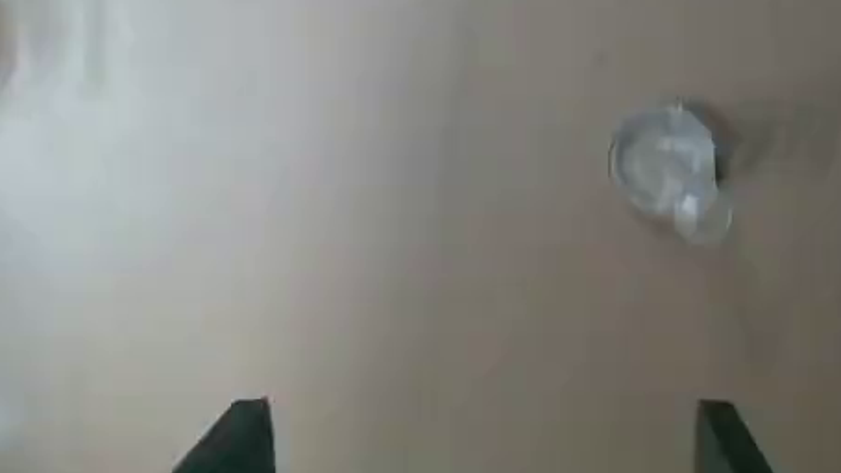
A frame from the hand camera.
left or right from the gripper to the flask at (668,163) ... right
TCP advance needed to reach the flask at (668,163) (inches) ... 16.5
